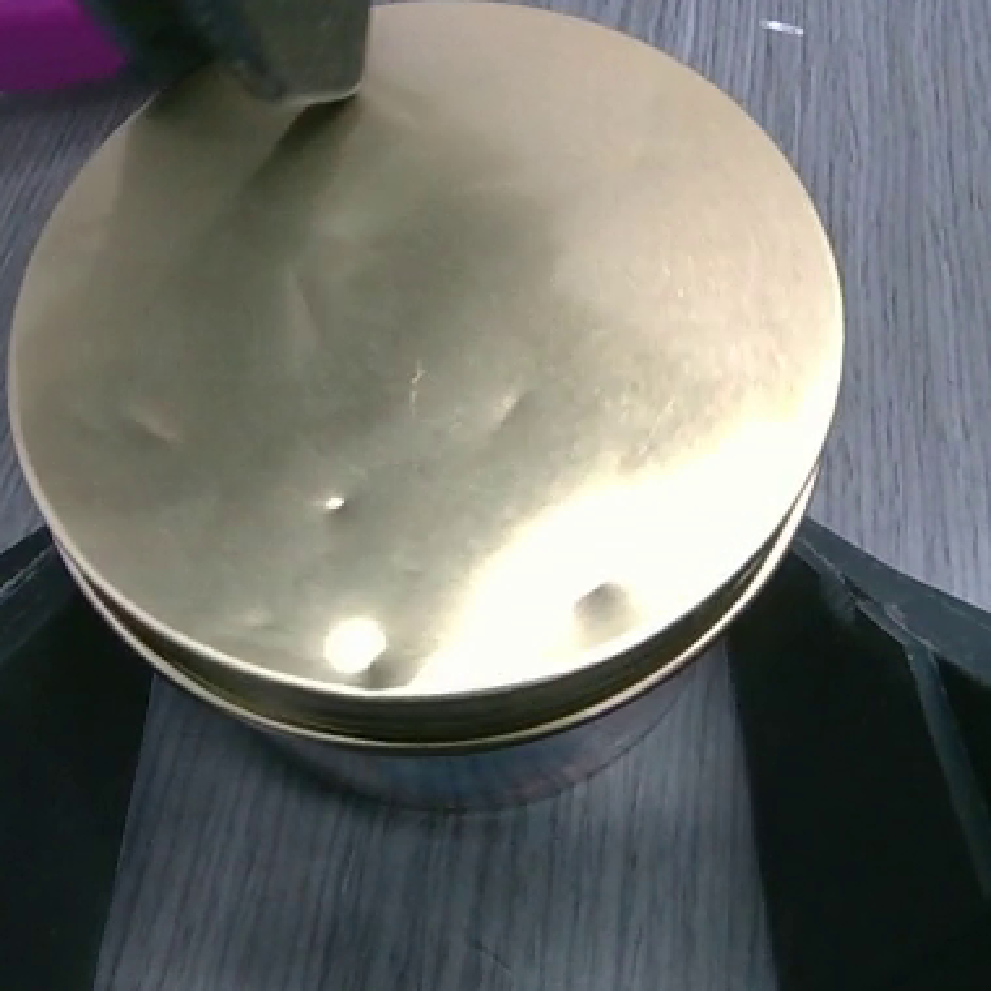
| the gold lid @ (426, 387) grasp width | 0.077 metres |
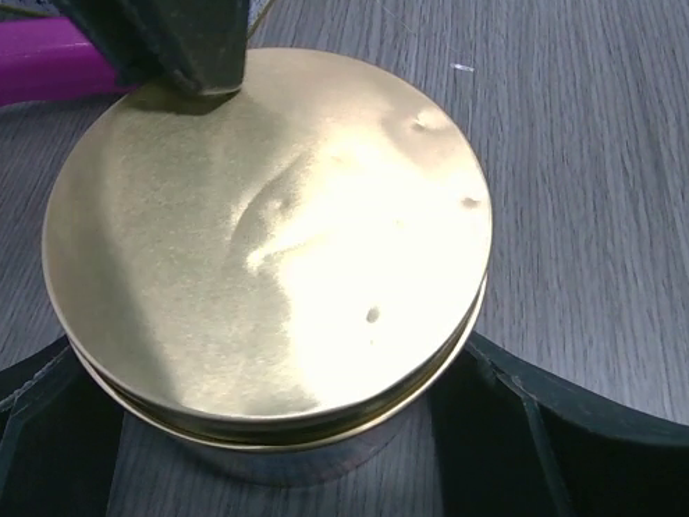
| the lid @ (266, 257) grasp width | 0.076 metres |
